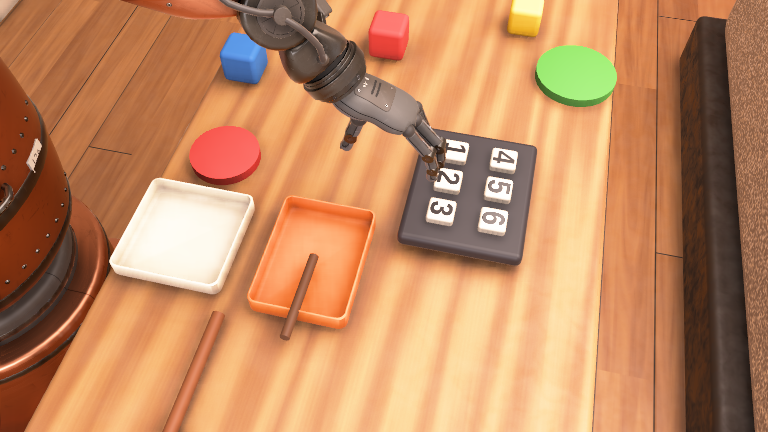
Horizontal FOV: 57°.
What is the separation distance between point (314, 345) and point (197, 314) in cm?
14.7

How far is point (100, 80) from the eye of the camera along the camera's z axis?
7.010 ft

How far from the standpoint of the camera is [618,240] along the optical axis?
70.82 inches

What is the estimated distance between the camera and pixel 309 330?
32.46 inches

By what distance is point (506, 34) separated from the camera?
44.47 inches

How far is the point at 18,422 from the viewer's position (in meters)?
1.205

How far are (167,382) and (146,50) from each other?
1.673 meters

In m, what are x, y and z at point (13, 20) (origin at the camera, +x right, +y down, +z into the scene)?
(-1.212, -0.639, 2.299)

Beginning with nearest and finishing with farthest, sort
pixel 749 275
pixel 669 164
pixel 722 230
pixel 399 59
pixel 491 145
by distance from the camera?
pixel 491 145, pixel 399 59, pixel 749 275, pixel 722 230, pixel 669 164

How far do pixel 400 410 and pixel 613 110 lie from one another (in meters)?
1.545

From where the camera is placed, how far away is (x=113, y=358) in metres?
0.804

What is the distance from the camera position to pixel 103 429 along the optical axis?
2.480 feet

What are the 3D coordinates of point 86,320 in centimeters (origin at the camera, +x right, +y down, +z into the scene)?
(-35.2, 12.4, 83.2)

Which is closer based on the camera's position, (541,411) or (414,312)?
(541,411)

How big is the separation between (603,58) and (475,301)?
470 millimetres

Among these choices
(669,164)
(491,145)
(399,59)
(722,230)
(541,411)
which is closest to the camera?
(541,411)

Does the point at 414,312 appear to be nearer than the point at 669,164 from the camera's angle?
Yes

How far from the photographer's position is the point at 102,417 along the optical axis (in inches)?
30.06

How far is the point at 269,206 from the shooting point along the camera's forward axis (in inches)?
36.59

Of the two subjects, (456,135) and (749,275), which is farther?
(749,275)

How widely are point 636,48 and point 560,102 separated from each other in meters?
1.350

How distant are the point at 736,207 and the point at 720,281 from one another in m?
0.219

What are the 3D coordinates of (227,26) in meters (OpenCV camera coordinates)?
(-0.508, -0.615, 2.283)
